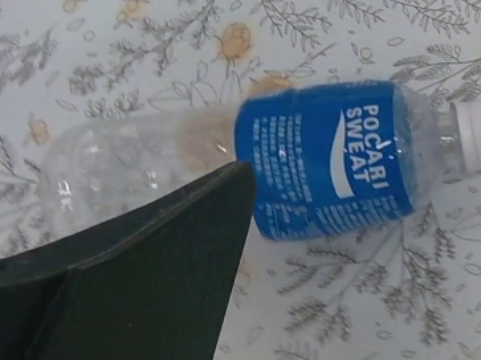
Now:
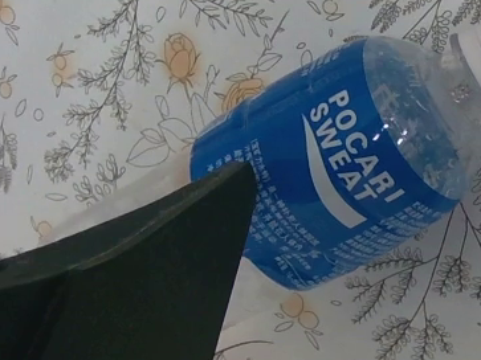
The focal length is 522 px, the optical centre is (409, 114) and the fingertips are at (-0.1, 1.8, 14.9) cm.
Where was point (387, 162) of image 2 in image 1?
[386, 160]
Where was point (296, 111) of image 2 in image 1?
[336, 106]
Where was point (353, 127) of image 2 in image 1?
[374, 130]
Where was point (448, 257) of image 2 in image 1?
[376, 263]
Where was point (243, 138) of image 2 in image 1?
[288, 110]
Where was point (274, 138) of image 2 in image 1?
[314, 117]
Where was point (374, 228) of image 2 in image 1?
[354, 204]
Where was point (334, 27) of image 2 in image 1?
[363, 68]
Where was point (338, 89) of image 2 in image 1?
[372, 103]
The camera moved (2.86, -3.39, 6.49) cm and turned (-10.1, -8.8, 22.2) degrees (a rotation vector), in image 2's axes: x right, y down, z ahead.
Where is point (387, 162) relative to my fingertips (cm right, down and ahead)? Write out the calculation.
Same point in image 1: (386, 160)
Lens distortion: small
Corrected for the turn = (386, 160) rotated by (10.1, 8.8, -22.2) degrees = (466, 60)
Shift in y = 60 − 162 = -102 px
Pixels from centre = 60 − 114 = -54 px
Depth = (focal length × move down − pixels from centre × move ahead) / shift = (522 × (-3.39) − (-54) × 6.49) / (-102) = (-1769.58 − (-350.46)) / (-102) = -1419.12 / (-102) = 13.9 cm
Right of the camera = (x − centre x) × depth / focal length = (387 − 409) × 13.9 / 522 = -0.6 cm
Down from the camera = (y − centre y) × depth / focal length = (162 − 114) × 13.9 / 522 = 1.3 cm
From the fingertips = (right, down, depth) − fingertips = (-0.6, 1.3, 13.9) − (-0.1, 1.8, 14.9) = (-0.5, -0.5, -1.0) cm
Would closing now pinch that exact spot? maybe
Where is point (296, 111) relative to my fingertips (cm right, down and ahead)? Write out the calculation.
Same point in image 1: (336, 106)
Lens distortion: small
Corrected for the turn = (336, 106) rotated by (10.1, 8.8, -22.2) degrees = (399, 29)
Shift in x = 399 − 296 = 103 px
Pixels from centre = 399 − 409 = -10 px
Depth = (focal length × move right − pixels from centre × move ahead) / shift = (522 × 2.86 − (-10) × 6.49) / 103 = (1492.92 − (-64.9)) / 103 = 1557.82 / 103 = 15.1 cm
Right of the camera = (x − centre x) × depth / focal length = (296 − 409) × 15.1 / 522 = -3.3 cm
Down from the camera = (y − centre y) × depth / focal length = (111 − 114) × 15.1 / 522 = -0.1 cm
From the fingertips = (right, down, depth) − fingertips = (-3.3, -0.1, 15.1) − (-0.1, 1.8, 14.9) = (-3.2, -1.9, 0.2) cm
Would closing now pinch that exact spot? maybe
